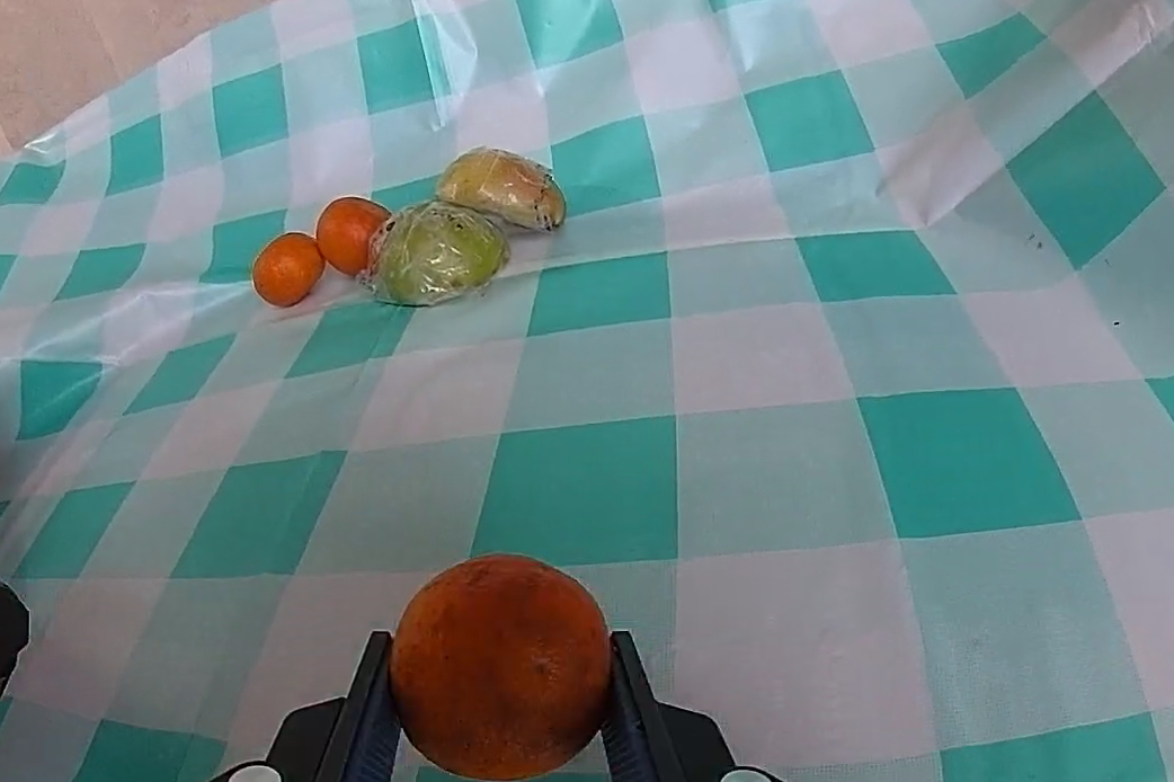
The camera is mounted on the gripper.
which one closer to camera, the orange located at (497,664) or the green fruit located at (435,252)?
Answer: The orange
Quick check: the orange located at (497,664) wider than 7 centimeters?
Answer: No
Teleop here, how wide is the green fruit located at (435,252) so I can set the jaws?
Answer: 6.4 centimeters
